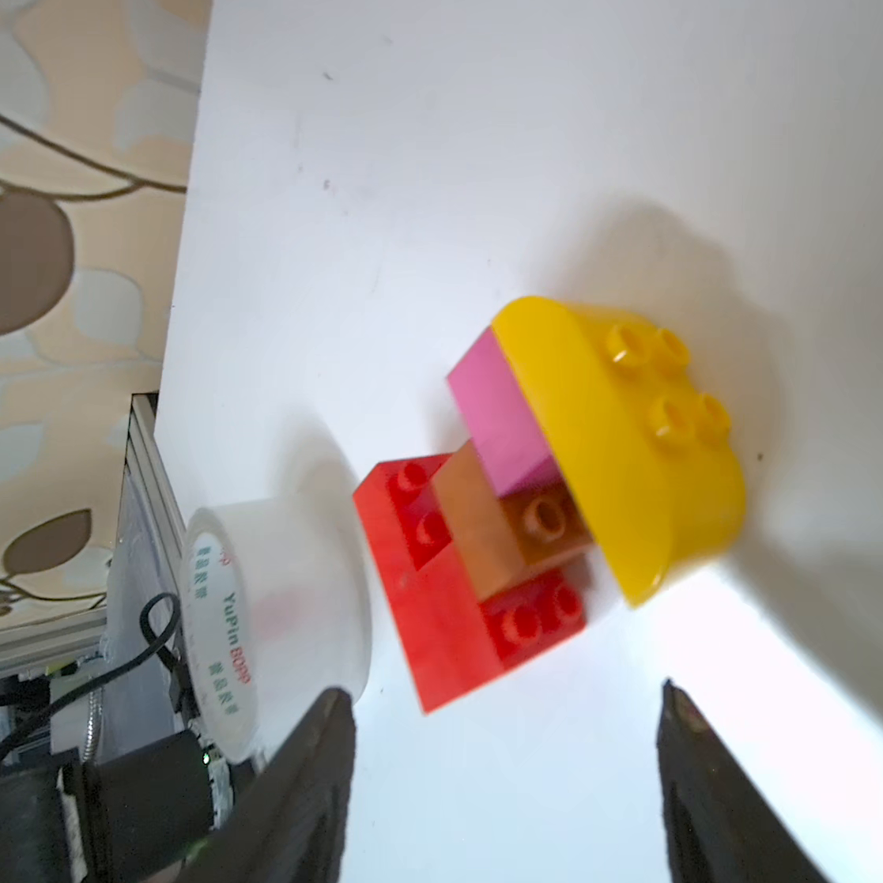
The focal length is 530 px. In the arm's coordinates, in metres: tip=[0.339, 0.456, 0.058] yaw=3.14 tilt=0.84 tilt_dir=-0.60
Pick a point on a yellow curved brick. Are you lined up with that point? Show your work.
Yellow curved brick: at (628, 450)
Where the gripper would land if lowered vertically: (627, 649)
Error right in the picture ≈ 0.016 m
Error up in the picture ≈ 0.046 m
Picture right, in the arm's axes = (cos(yaw), sin(yaw)) = (cos(3.14), sin(3.14)) = (-1.000, 0.002)
Picture up, in the arm's axes = (-sin(yaw), cos(yaw)) = (-0.002, -1.000)
Move = error right * picture right + error up * picture up = 0.016 * (-1.000, 0.002) + 0.046 * (-0.002, -1.000) = (-0.016, -0.046) m
New position = tip + move = (0.339, 0.456) + (-0.016, -0.046) = (0.323, 0.410) m
Distance to move = sqrt((-0.016)^2 + (-0.046)^2) = 0.049 m
Lined up (within 0.02 m)? 0.049 >= 0.02, so no
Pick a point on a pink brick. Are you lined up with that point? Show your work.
Pink brick: at (501, 418)
Where the gripper would land if lowered vertically: (627, 649)
Error right in the picture ≈ -0.012 m
Error up in the picture ≈ 0.051 m
Picture right, in the arm's axes = (cos(yaw), sin(yaw)) = (cos(3.14), sin(3.14)) = (-1.000, 0.002)
Picture up, in the arm's axes = (-sin(yaw), cos(yaw)) = (-0.002, -1.000)
Move = error right * picture right + error up * picture up = -0.012 * (-1.000, 0.002) + 0.051 * (-0.002, -1.000) = (0.012, -0.051) m
New position = tip + move = (0.339, 0.456) + (0.012, -0.051) = (0.351, 0.405) m
Distance to move = sqrt(0.012^2 + (-0.051)^2) = 0.052 m
Lined up (within 0.02 m)? 0.052 >= 0.02, so no
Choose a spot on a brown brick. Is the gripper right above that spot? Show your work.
Brown brick: at (505, 533)
Where the gripper would land if lowered vertically: (627, 649)
Error right in the picture ≈ -0.013 m
Error up in the picture ≈ 0.028 m
Picture right, in the arm's axes = (cos(yaw), sin(yaw)) = (cos(3.14), sin(3.14)) = (-1.000, 0.002)
Picture up, in the arm's axes = (-sin(yaw), cos(yaw)) = (-0.002, -1.000)
Move = error right * picture right + error up * picture up = -0.013 * (-1.000, 0.002) + 0.028 * (-0.002, -1.000) = (0.013, -0.028) m
New position = tip + move = (0.339, 0.456) + (0.013, -0.028) = (0.352, 0.428) m
Distance to move = sqrt(0.013^2 + (-0.028)^2) = 0.031 m
Lined up (within 0.02 m)? 0.031 >= 0.02, so no
